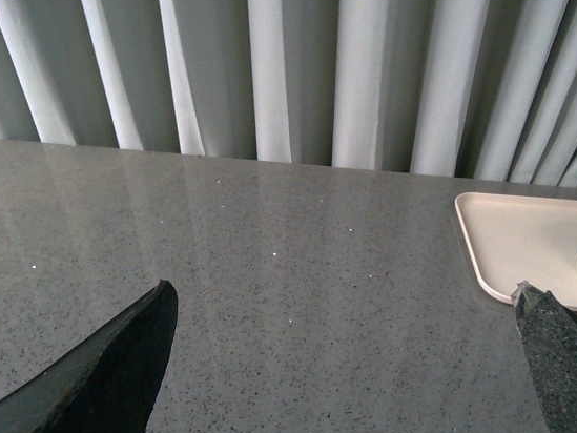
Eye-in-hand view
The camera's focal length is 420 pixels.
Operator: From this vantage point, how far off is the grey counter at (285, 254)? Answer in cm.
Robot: 49.8
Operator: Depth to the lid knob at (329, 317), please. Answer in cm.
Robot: Not in frame.
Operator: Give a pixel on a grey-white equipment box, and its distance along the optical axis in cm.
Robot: Not in the image.
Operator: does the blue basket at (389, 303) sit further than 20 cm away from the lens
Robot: Can't see any blue basket.
